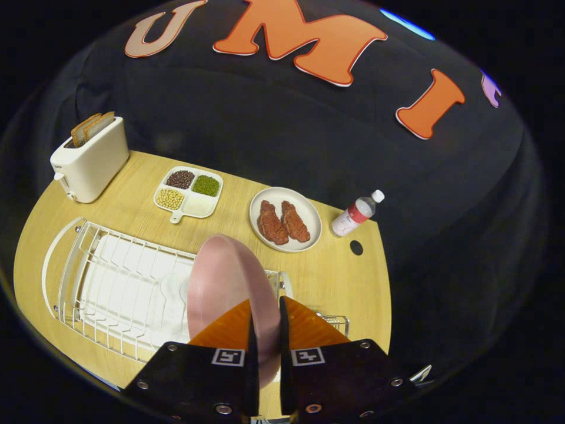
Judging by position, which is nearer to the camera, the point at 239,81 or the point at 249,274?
the point at 249,274

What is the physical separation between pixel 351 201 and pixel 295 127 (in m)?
0.350

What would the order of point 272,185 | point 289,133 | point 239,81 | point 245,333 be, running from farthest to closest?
point 272,185 → point 289,133 → point 239,81 → point 245,333

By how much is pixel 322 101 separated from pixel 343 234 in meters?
0.394

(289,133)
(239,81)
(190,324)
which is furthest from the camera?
(289,133)

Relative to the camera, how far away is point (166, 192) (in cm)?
38.9

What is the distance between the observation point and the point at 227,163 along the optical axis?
559mm

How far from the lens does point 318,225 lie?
1.605 ft

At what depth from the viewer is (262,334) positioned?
0.277 ft

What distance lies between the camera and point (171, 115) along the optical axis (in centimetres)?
41.8

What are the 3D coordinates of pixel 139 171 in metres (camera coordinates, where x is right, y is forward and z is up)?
(-0.383, 0.406, 0.132)

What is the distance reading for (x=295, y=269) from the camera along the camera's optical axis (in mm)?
409

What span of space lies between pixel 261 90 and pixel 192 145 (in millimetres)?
281

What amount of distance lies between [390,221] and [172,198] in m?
0.761

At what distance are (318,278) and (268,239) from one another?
15.6 centimetres

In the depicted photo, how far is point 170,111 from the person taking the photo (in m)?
0.404

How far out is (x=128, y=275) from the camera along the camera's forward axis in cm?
24.5

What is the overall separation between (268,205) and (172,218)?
0.232 metres

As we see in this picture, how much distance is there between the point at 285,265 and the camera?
407 mm

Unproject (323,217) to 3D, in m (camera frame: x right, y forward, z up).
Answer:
(0.121, 0.553, -0.018)

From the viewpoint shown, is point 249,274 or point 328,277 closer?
point 249,274

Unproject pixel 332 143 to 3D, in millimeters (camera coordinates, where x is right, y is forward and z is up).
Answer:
(135, 474, 208)

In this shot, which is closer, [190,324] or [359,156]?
[190,324]
